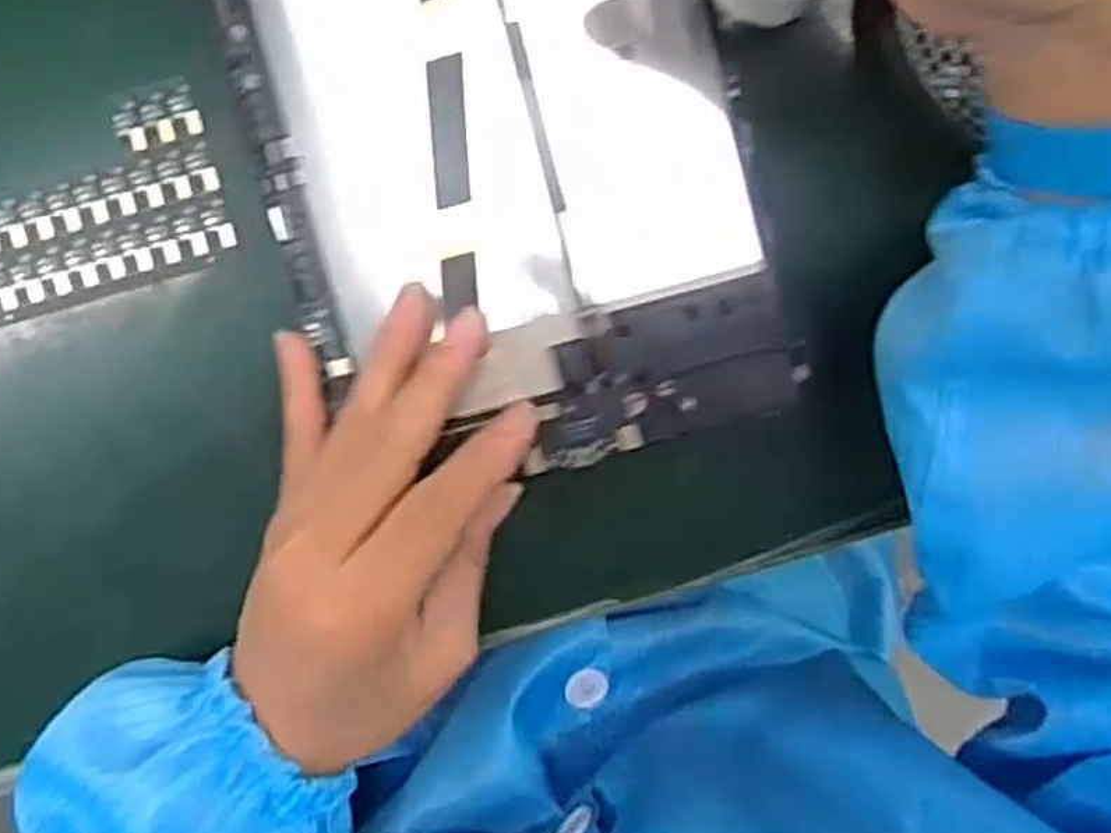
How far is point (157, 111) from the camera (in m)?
0.33
